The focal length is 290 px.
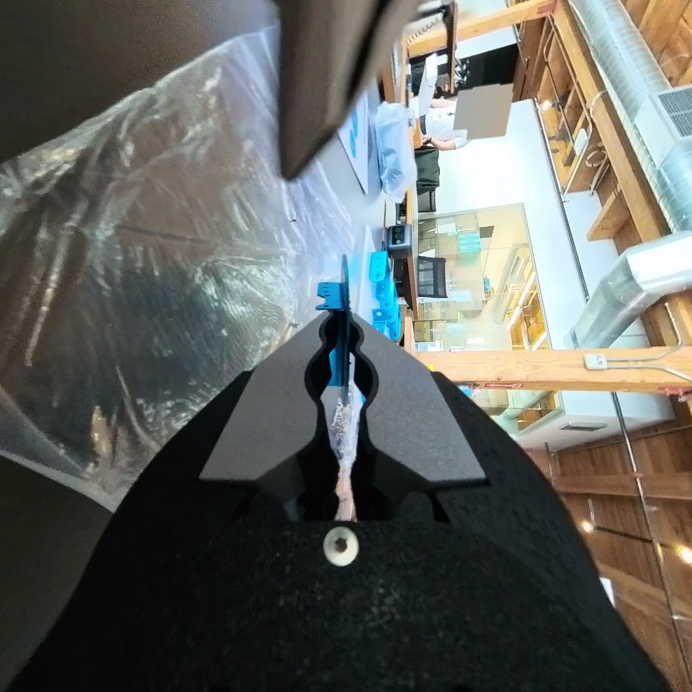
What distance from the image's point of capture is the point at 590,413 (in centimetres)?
345.4

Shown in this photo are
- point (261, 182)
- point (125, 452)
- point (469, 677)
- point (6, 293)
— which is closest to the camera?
point (469, 677)

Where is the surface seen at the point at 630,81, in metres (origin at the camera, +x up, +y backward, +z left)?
(2.605, -2.864, -2.807)

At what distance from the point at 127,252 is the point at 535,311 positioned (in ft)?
18.957

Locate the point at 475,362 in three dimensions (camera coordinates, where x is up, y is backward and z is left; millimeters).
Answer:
(-150, -2590, -1153)

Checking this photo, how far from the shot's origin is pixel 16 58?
2.95 inches

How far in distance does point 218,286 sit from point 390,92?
46.10 inches

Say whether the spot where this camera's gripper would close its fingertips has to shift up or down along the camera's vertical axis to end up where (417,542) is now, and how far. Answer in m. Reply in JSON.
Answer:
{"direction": "down", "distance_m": 0.049}

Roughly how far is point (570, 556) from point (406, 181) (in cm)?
70.8

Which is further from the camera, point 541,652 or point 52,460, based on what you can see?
point 52,460

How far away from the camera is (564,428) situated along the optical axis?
13.313 ft

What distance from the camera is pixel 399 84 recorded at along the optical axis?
1.150 meters

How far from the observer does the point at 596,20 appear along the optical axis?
3354mm

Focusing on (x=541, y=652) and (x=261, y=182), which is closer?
(x=541, y=652)

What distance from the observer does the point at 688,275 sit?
214.2 cm

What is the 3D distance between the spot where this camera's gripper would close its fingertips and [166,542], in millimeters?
116

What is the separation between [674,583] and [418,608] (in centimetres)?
556.7

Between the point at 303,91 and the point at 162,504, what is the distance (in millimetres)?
110

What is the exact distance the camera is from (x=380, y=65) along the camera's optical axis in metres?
0.098

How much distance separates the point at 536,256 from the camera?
4.457 m

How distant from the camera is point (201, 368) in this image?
132mm

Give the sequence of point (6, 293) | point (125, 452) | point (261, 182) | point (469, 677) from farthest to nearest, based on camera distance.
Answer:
point (261, 182) > point (125, 452) > point (6, 293) > point (469, 677)

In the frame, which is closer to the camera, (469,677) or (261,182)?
(469,677)

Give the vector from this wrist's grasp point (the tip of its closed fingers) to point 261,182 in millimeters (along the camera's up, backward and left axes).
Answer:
(88, -31, 53)

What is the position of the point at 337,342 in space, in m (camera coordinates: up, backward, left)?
(0.002, -0.133, 0.004)

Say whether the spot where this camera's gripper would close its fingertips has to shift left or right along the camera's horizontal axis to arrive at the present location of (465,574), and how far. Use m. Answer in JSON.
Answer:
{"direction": "right", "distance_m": 0.020}

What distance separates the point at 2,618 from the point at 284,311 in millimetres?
168
